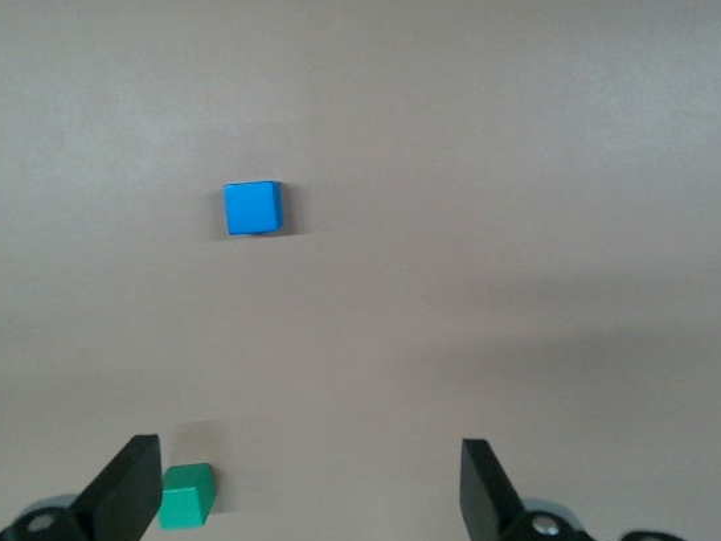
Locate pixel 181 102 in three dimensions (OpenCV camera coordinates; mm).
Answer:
(-187, -176, 527)

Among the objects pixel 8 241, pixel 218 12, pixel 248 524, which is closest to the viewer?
pixel 218 12

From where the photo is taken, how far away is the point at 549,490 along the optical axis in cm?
60.8

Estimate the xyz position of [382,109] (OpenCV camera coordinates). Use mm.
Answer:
(23, -168, 532)

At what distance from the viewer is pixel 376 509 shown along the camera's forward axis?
0.610 meters

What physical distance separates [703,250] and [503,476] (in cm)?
55.8

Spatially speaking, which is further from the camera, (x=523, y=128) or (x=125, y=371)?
(x=125, y=371)

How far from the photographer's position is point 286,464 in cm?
59.9

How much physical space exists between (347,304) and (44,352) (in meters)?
0.349

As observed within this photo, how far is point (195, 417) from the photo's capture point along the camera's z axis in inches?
23.10

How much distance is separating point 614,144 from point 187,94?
0.452 metres

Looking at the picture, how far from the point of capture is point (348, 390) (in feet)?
1.915

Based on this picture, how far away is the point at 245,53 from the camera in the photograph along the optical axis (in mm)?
520

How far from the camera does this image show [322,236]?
553 millimetres

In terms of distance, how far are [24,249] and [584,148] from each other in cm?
61.4

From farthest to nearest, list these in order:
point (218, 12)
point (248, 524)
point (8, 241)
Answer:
point (248, 524) > point (8, 241) > point (218, 12)

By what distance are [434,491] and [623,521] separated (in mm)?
231

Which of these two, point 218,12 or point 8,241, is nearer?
point 218,12

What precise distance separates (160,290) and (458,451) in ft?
1.267

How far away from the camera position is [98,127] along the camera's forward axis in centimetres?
53.0

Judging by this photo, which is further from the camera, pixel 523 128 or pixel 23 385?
pixel 23 385

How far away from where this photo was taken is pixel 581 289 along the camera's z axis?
56.7cm

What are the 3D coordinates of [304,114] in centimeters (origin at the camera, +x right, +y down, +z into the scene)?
(-5.8, -16.3, 53.1)
